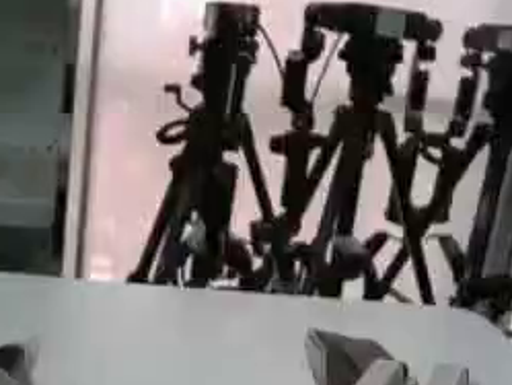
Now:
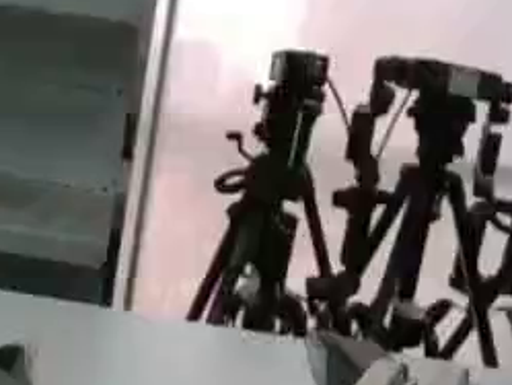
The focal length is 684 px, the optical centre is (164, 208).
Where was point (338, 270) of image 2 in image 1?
[279, 212]
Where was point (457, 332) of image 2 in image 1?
[394, 261]
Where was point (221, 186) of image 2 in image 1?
[162, 137]
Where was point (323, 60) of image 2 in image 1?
[255, 11]
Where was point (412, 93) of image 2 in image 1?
[342, 36]
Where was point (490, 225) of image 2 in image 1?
[421, 158]
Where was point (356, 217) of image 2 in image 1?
[294, 160]
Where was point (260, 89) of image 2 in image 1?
[195, 41]
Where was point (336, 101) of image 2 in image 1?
[269, 49]
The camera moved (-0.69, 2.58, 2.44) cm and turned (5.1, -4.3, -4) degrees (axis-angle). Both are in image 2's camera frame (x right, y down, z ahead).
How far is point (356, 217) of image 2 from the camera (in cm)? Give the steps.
Match in image 1: (294, 160)
Lens distortion: small
Corrected for the turn = (294, 160) rotated by (-5.1, 4.3, 4) degrees = (349, 232)
Parallax in y = 232 - 217 = 15 px
Pixels from centre = 232 - 208 = 24 px
Depth = (focal length * move down - pixels from centre * move ahead) / parallax = (684 * 2.58 - 24 * 2.44) / 15 = (1764.72 - 58.56) / 15 = 1706.16 / 15 = 113.7 cm
